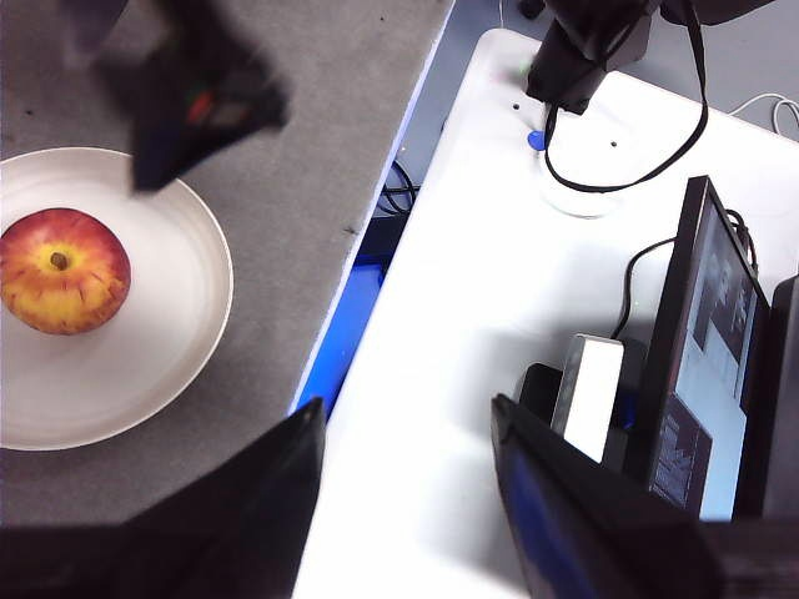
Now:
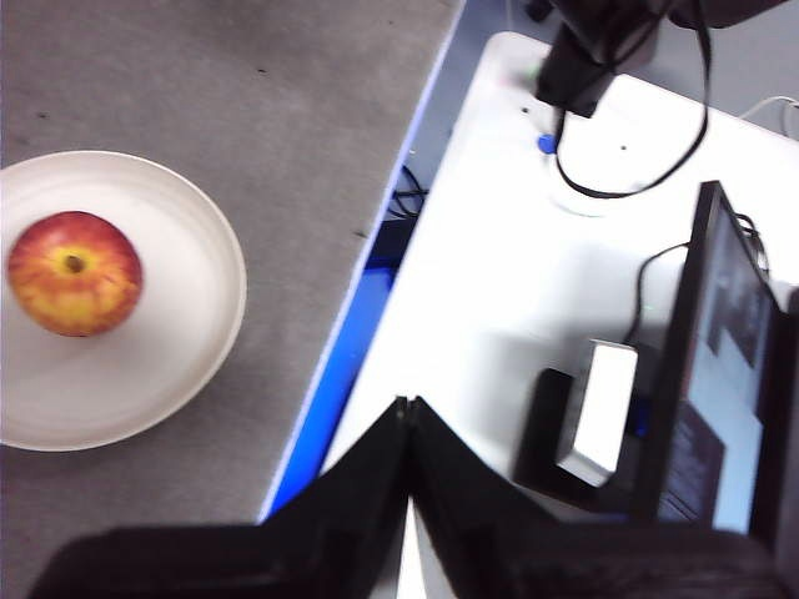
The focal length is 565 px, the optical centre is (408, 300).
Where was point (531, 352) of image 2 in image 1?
[520, 348]
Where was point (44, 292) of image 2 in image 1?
[29, 290]
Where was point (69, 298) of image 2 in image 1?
[54, 296]
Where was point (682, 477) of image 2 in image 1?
[667, 469]
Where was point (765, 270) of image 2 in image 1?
[753, 265]
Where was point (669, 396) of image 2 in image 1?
[656, 390]
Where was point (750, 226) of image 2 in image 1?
[739, 221]
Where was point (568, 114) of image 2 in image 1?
[560, 110]
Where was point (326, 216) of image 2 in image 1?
[315, 213]
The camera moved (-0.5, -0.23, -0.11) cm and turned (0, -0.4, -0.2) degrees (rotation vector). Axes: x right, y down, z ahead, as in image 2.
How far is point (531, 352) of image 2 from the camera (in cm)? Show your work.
Same point in image 1: (520, 348)
Lens distortion: small
Without the rotation = (520, 348) rotated by (0, 0.4, 0.2) degrees = (524, 348)
Shift in x = 524 − 531 = -7 px, too small to triangulate
Depth ≈ 42.4 cm
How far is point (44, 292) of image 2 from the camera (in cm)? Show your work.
Same point in image 1: (29, 290)
Lens distortion: small
Without the rotation = (29, 290) rotated by (0, 0.4, 0.2) degrees = (35, 289)
Shift in x = 35 − 44 = -9 px, too small to triangulate
Depth ≈ 32.8 cm
